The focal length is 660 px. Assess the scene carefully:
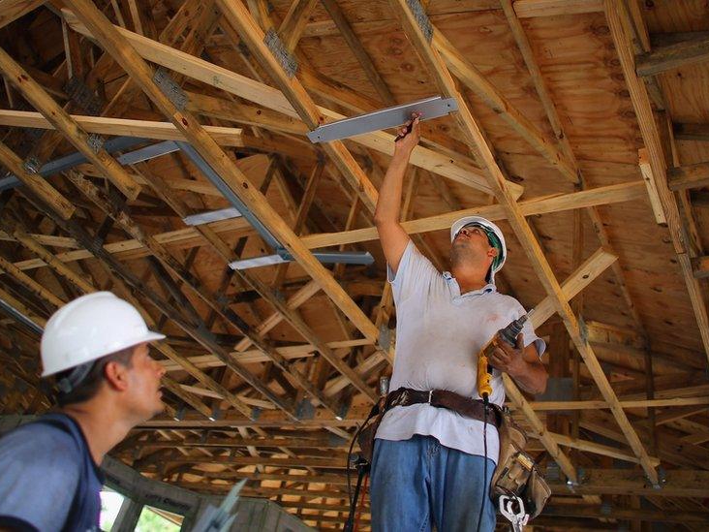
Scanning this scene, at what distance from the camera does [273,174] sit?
17.8ft

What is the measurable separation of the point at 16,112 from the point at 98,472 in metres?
3.08

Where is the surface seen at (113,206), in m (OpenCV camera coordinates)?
(-1.71, -0.42, 4.63)

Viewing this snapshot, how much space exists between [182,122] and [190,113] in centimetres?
7

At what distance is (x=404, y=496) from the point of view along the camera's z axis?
6.08 ft

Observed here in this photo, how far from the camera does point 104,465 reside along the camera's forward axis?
841 centimetres

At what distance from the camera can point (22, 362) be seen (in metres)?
8.18

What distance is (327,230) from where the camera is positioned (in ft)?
21.8

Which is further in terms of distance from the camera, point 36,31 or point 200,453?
point 200,453

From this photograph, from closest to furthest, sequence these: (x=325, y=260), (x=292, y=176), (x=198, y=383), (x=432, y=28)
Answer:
1. (x=432, y=28)
2. (x=325, y=260)
3. (x=292, y=176)
4. (x=198, y=383)

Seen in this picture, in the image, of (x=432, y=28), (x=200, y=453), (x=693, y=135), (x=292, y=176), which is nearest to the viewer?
(x=432, y=28)

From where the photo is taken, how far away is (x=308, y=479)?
32.5 feet

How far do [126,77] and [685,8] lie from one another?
3650mm

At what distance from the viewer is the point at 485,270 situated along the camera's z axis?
250 centimetres

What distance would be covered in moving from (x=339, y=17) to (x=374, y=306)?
3487 millimetres

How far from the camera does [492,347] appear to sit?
2.05 meters

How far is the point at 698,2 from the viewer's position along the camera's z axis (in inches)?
118

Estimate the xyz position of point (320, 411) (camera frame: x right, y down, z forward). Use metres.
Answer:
(-0.36, 1.52, 6.88)

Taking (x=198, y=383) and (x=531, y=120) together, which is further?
(x=198, y=383)

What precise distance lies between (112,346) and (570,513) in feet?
26.7

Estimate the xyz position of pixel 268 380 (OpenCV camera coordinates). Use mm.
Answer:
(-891, 1186, 6826)

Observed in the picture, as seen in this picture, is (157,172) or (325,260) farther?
(157,172)

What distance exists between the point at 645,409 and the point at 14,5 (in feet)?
22.2
